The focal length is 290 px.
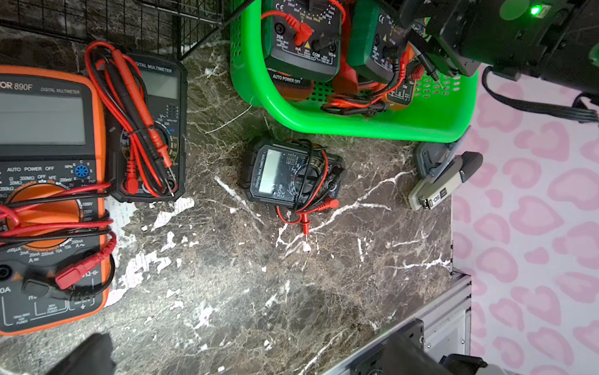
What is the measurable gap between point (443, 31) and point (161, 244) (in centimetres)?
28.7

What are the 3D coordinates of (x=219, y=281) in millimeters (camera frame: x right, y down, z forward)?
(-92, 99, 309)

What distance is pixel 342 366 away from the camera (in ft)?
1.520

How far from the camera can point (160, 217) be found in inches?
10.29

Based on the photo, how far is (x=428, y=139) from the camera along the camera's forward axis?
1.259 feet

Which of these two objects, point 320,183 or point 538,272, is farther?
point 538,272

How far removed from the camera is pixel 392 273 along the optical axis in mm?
536

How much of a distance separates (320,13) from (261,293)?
288 mm

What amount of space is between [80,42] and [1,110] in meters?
0.081

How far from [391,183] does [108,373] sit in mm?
485

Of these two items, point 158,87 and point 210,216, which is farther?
point 210,216

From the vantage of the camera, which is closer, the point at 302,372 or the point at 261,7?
the point at 261,7

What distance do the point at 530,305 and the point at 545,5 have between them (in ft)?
2.196

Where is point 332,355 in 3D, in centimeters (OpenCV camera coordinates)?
(4.4, 23.5, 44.7)

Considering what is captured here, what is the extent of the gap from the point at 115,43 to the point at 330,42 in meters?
0.190

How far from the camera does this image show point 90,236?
18.4 centimetres

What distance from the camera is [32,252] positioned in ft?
0.546

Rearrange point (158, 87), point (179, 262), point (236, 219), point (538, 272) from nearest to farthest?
1. point (158, 87)
2. point (179, 262)
3. point (236, 219)
4. point (538, 272)

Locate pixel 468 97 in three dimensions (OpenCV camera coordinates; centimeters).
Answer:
(22.7, -11.7, 44.8)

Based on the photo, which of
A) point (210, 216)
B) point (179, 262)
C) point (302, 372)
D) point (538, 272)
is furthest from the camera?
point (538, 272)

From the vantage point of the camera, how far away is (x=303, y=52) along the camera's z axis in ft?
0.829

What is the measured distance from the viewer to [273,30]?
0.235 metres

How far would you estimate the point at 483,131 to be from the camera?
0.707m
